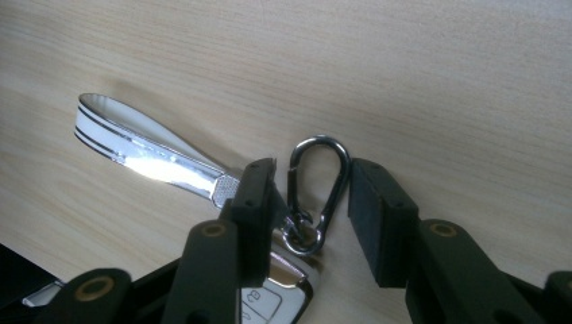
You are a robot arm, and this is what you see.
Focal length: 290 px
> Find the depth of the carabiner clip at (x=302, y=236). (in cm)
That's 10.8 centimetres.
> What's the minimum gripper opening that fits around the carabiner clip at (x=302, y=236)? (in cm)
Something like 2.0 centimetres.
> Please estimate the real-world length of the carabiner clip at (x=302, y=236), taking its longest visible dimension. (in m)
Maybe 0.046 metres.
